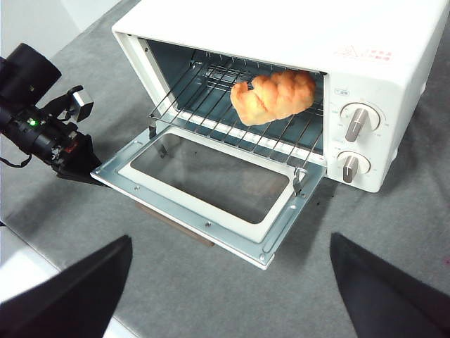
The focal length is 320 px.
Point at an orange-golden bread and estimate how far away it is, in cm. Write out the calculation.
Pixel: (274, 96)
Edge pixels: (233, 106), (315, 85)
Apparent size = √((315 − 233)² + (106 − 85)²) = 85 px
True size ≈ 10.5 cm
Depth = focal length × true size / apparent size = 320 × 10.5 / 85 = 39.5 cm
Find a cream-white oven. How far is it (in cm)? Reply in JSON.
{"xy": [281, 29], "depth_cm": 33.2}
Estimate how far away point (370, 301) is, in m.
0.092
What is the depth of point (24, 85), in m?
0.409
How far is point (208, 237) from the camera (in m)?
0.365
